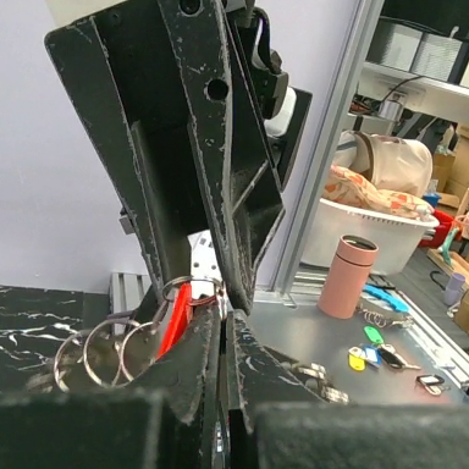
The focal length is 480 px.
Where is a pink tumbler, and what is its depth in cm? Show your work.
Location: (351, 265)
Edges: (333, 316), (361, 238)
Apparent span = √((361 − 333)² + (316 − 238)²) = 83 px
True span ≈ 14.3 cm
Depth = focal length × true span ÷ apparent span = 480 × 14.3 ÷ 83 = 82.7 cm
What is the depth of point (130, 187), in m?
0.173
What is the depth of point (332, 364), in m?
0.692
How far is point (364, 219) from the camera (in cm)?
91.9
